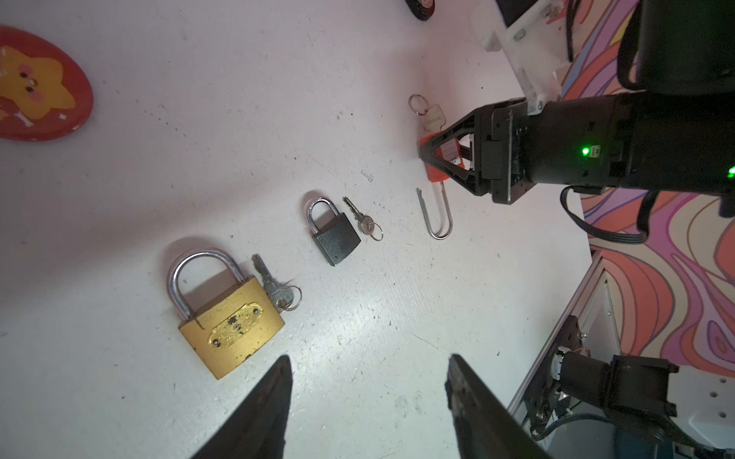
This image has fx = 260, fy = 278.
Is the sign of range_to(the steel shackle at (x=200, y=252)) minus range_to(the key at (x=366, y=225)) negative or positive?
negative
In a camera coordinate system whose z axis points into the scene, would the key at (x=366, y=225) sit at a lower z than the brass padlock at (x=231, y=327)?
no
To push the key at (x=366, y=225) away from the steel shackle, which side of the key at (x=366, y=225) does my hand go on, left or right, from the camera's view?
left
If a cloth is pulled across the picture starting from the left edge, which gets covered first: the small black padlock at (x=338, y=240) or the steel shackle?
the steel shackle
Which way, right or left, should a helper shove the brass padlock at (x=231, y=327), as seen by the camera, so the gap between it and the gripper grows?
left
